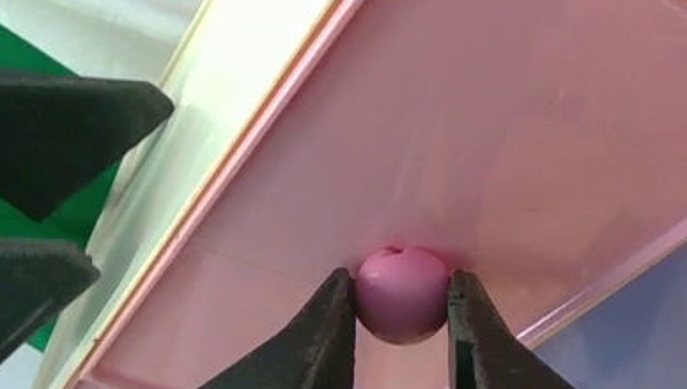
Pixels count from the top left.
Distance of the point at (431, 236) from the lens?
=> 13.7 centimeters, roughly.
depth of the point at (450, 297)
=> Its depth is about 12.8 centimeters.
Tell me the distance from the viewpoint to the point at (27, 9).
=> Around 35.9 centimeters.
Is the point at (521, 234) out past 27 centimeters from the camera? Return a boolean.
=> false
